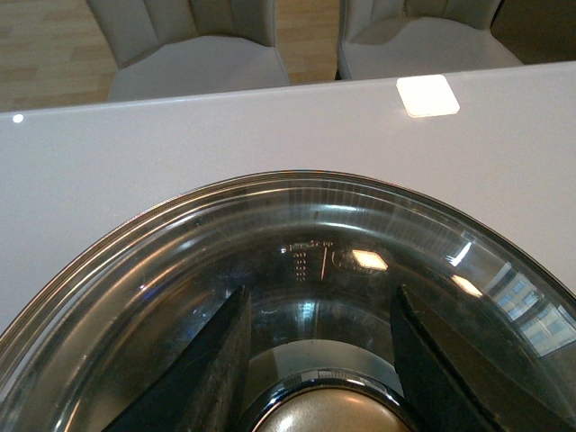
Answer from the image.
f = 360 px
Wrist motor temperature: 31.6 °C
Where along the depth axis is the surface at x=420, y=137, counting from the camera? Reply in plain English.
The z-distance from the camera to the surface at x=420, y=137 is 404 mm.
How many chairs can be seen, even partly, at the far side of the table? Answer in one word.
Two
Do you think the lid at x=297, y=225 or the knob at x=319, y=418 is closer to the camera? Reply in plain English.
Comparing the lid at x=297, y=225 and the knob at x=319, y=418, the smaller distance from the camera belongs to the knob.
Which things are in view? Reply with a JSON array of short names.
["glass lid", "lid knob", "gripper fingers", "white table", "chairs", "wooden floor"]
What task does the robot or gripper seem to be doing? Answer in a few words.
Gripping a glass lid's knob
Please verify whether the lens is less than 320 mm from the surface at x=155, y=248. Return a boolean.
true
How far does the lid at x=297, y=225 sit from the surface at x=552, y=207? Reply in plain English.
The distance from the surface at x=552, y=207 to the lid at x=297, y=225 is 307 mm.
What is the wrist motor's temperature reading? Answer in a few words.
31.6 °C
